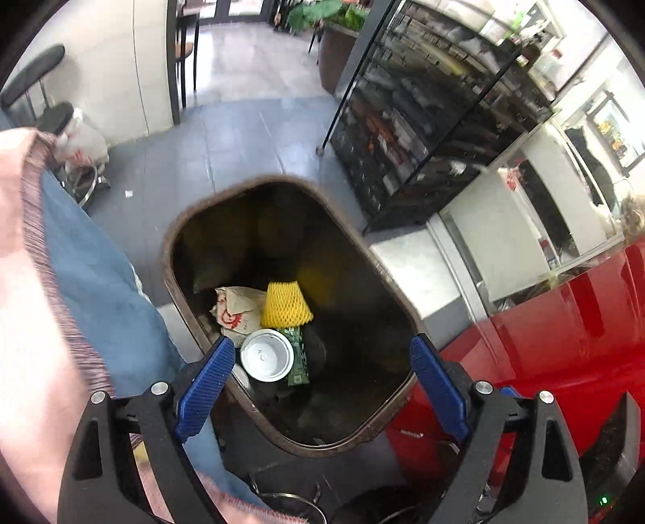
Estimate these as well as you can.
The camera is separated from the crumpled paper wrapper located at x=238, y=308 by 47.6 cm.
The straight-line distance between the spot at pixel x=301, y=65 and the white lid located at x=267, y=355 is 245.7 cm.
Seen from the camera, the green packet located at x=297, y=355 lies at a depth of 45.7 cm.
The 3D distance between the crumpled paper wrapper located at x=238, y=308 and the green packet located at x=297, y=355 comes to 15.0 cm.
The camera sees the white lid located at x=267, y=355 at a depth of 43.0 cm.
